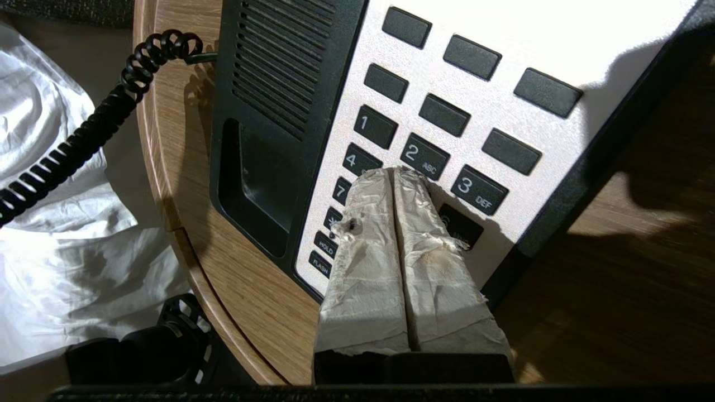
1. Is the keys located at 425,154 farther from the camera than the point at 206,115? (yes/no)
No
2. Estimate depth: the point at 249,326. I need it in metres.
Approx. 0.258 m
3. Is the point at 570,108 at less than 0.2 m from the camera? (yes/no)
Yes
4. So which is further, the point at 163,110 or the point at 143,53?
The point at 163,110
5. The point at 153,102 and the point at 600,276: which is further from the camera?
The point at 153,102
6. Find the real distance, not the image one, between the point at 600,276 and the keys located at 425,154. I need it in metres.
Approx. 0.078 m
